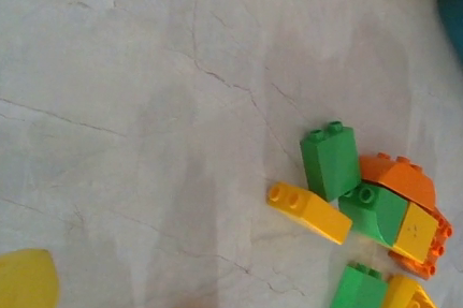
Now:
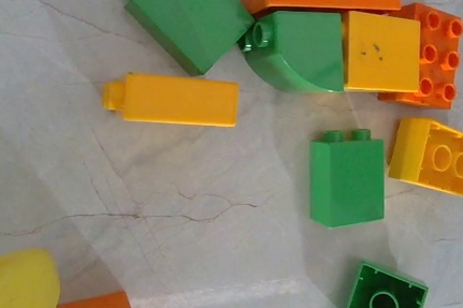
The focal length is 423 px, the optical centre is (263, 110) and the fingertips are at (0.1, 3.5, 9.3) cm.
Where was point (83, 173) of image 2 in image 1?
[236, 231]
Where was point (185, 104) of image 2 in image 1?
[327, 221]
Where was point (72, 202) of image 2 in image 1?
[223, 247]
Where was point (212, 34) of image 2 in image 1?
[341, 182]
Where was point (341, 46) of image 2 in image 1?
[401, 220]
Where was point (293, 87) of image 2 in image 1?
[363, 230]
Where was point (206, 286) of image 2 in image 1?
out of view
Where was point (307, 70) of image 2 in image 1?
[383, 227]
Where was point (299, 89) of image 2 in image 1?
[364, 233]
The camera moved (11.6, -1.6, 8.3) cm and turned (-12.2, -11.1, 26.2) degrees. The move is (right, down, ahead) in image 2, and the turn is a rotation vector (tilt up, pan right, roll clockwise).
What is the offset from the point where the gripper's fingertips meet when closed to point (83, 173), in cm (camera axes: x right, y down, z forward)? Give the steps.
Match in image 1: (236, 231)
Lens distortion: small
Corrected for the turn = (236, 231) rotated by (12.2, 11.1, -26.2) degrees = (351, 123)
Shift in x = 351 − 83 = 268 px
Pixels from centre = 351 − 263 = 88 px
Depth = (focal length × move right − pixels from centre × move ahead) ÷ shift = (423 × 11.6 − 88 × 8.3) ÷ 268 = (4906.8 − 730.4) ÷ 268 = 4176.4 ÷ 268 = 15.6 cm
Right of the camera = (x − centre x) × depth ÷ focal length = (83 − 263) × 15.6 ÷ 423 = -6.6 cm
Down from the camera = (y − centre y) × depth ÷ focal length = (173 − 110) × 15.6 ÷ 423 = 2.3 cm
From the fingertips = (right, down, depth) − fingertips = (-6.6, 2.3, 15.6) − (0.1, 3.5, 9.3) = (-6.7, -1.2, 6.3) cm
Between the fingers? no
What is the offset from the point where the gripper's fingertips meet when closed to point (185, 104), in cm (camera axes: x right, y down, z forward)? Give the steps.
Match in image 1: (327, 221)
Lens distortion: small
Corrected for the turn = (327, 221) rotated by (12.2, 11.1, -26.2) degrees = (434, 75)
Shift in x = 434 − 185 = 249 px
Pixels from centre = 434 − 263 = 171 px
Depth = (focal length × move right − pixels from centre × move ahead) ÷ shift = (423 × 11.6 − 171 × 8.3) ÷ 249 = (4906.8 − 1419.3) ÷ 249 = 3487.5 ÷ 249 = 14.0 cm
Right of the camera = (x − centre x) × depth ÷ focal length = (185 − 263) × 14.0 ÷ 423 = -2.6 cm
Down from the camera = (y − centre y) × depth ÷ focal length = (104 − 110) × 14.0 ÷ 423 = -0.2 cm
From the fingertips = (right, down, depth) − fingertips = (-2.6, -0.2, 14.0) − (0.1, 3.5, 9.3) = (-2.7, -3.7, 4.7) cm
Between the fingers? no
